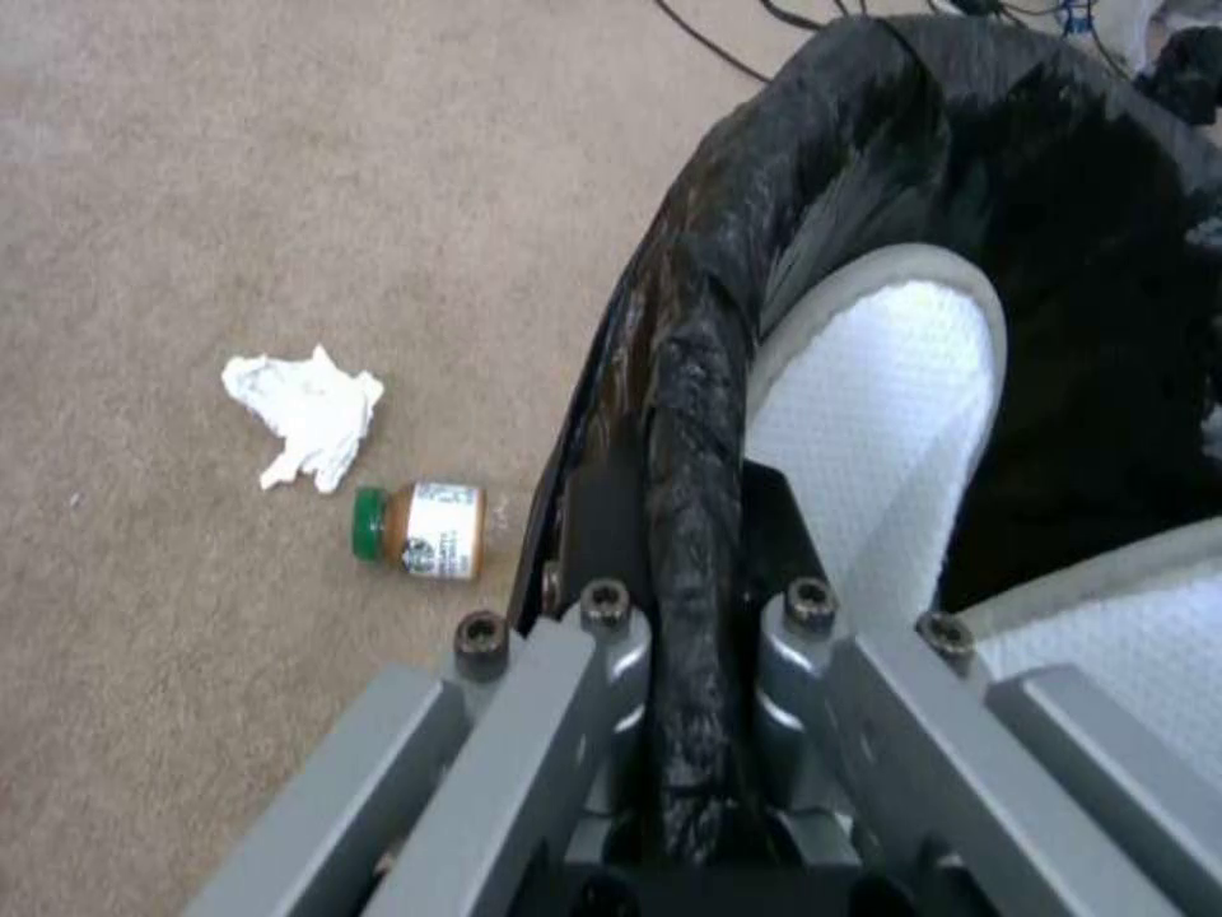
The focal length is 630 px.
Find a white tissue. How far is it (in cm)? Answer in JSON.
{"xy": [307, 410], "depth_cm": 48.8}
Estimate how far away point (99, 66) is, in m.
0.653
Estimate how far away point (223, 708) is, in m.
0.395
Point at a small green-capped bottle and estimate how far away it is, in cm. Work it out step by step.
Location: (421, 526)
Edge pixels: (353, 524), (482, 534)
Apparent span = sqrt((482 - 353)**2 + (534 - 524)**2) = 129 px
Actual span ~ 9.1 cm
Distance = focal length * actual span / apparent span = 630 * 9.1 / 129 = 44.4 cm
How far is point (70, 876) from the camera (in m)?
0.338
